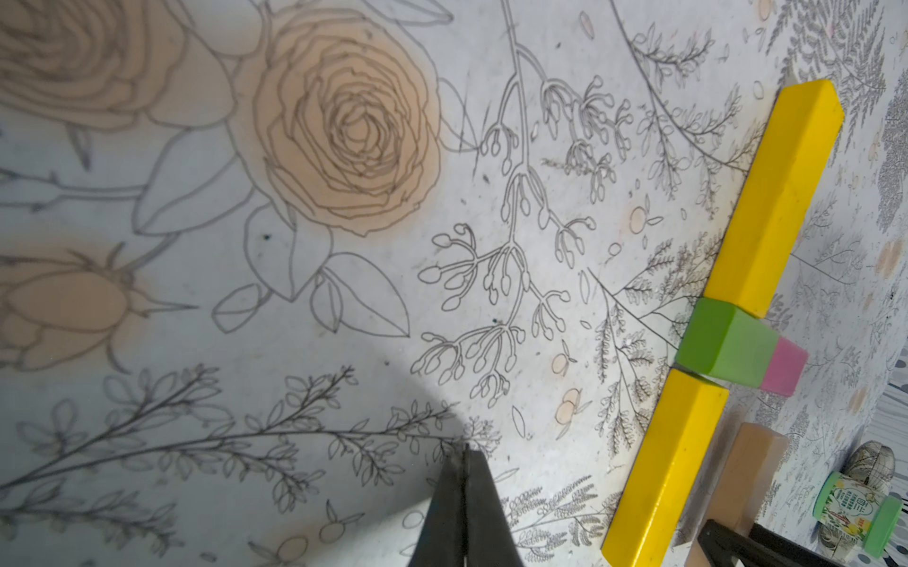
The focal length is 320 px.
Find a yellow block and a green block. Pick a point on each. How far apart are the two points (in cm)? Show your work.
Yellow block: pixel (692, 402), depth ≈ 13.5 cm
Green block: pixel (726, 349), depth ≈ 13.5 cm
Offset across the image ≈ 2.6 cm
Depth offset = 13.5 − 13.5 = 0.0 cm
Total distance = √(offset across the image² + depth offset²) = √(2.6² + 0.0²) = 2.6 cm
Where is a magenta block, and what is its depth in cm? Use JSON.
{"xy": [790, 373], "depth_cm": 18.4}
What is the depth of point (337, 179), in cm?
6.4
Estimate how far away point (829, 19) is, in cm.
14.2
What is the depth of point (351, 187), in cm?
6.6
